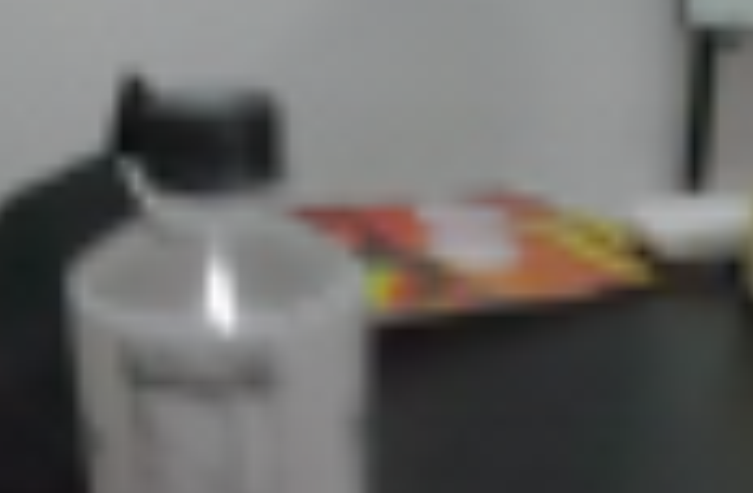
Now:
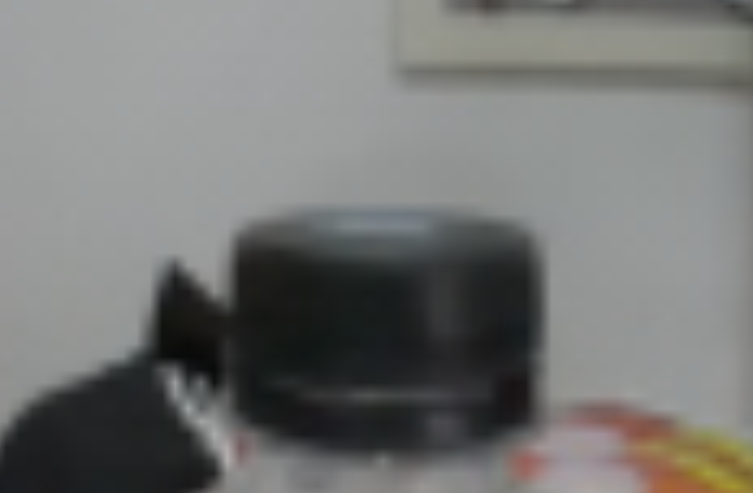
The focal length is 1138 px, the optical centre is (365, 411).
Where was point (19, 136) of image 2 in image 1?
out of view
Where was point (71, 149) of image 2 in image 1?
out of view
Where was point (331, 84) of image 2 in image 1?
out of view
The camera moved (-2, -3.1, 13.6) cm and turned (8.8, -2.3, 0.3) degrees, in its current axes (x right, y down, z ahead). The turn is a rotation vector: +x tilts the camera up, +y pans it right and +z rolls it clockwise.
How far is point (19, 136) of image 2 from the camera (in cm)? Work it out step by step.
In image 1: out of view, so can't triangulate
Depth ≈ 139.9 cm
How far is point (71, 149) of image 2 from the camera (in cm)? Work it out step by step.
In image 1: out of view, so can't triangulate
Depth ≈ 139.6 cm
